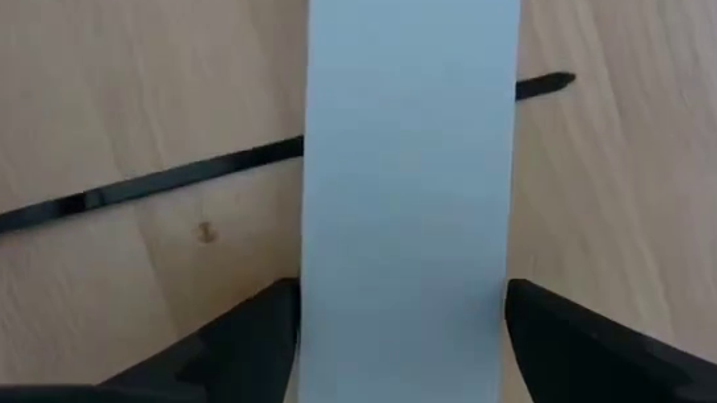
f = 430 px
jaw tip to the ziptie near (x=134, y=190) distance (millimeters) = 76
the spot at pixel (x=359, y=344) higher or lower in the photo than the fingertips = lower
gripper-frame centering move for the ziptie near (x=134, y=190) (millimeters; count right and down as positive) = (-71, -24)
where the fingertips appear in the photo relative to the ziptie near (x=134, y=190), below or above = below
